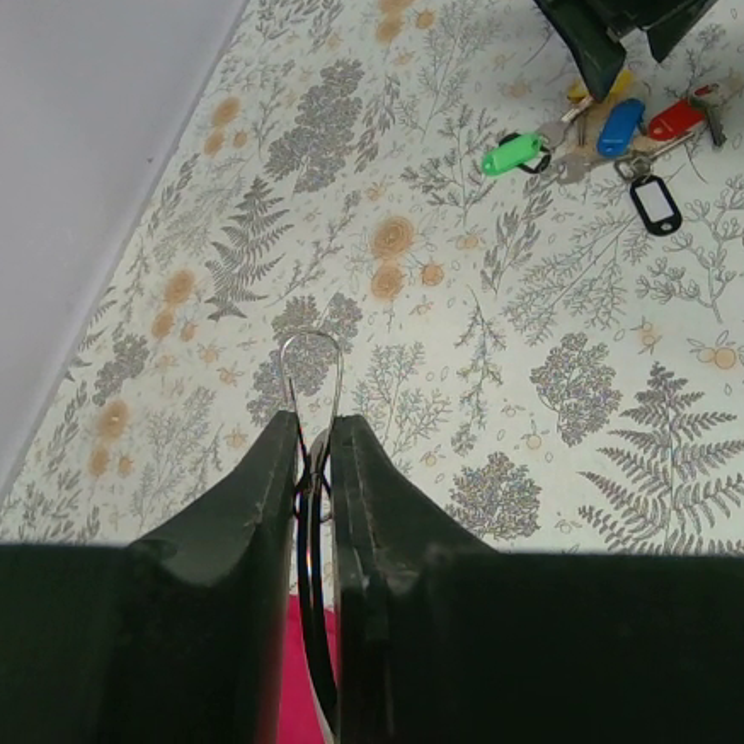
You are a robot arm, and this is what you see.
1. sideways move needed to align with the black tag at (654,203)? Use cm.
right: 22.3 centimeters
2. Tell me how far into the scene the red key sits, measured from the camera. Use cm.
45.4 centimeters
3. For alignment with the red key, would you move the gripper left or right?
right
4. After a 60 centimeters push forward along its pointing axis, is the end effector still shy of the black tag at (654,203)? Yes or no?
no
